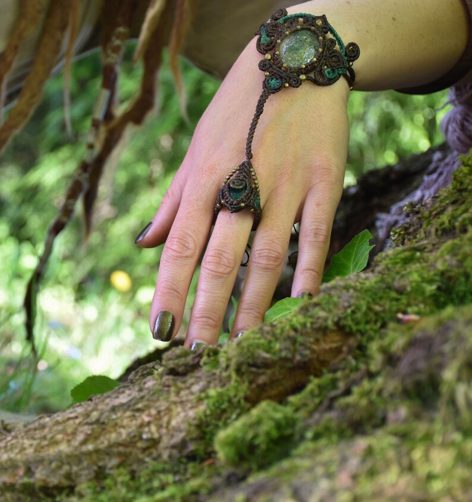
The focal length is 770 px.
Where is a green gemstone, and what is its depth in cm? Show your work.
Location: (299, 47)
Endpoints: (282, 59), (317, 35)
Apparent size = √((317 − 282)² + (59 − 35)²) = 42 px
Real size ≈ 2.3 cm
Depth = focal length × real size ÷ apparent size = 770 × 2.3 ÷ 42 = 42.2 cm
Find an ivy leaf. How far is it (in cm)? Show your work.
Location: (350, 257)
Endpoints: (325, 282), (371, 234)
Apparent size = √((371 − 325)² + (282 − 234)²) = 66 px
Real size ≈ 3.2 cm
Depth = focal length × real size ÷ apparent size = 770 × 3.2 ÷ 66 = 37.3 cm
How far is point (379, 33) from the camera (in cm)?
41.7
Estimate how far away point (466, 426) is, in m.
0.24
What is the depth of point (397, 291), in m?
0.30
